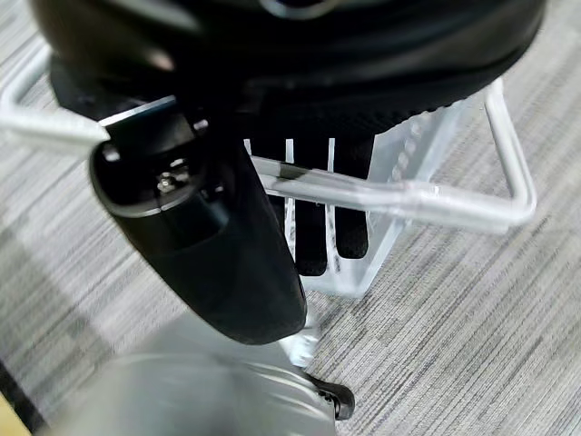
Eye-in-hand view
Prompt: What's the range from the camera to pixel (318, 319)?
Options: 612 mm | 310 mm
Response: 612 mm

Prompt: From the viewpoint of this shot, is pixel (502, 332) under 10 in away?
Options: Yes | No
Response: No

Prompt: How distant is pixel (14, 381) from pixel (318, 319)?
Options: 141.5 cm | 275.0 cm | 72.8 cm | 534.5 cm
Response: 72.8 cm

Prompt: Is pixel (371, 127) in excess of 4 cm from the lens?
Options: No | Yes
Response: Yes

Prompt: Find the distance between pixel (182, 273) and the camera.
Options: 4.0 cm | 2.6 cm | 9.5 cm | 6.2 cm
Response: 6.2 cm

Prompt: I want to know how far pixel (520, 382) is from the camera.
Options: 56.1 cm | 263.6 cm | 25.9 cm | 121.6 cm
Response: 56.1 cm

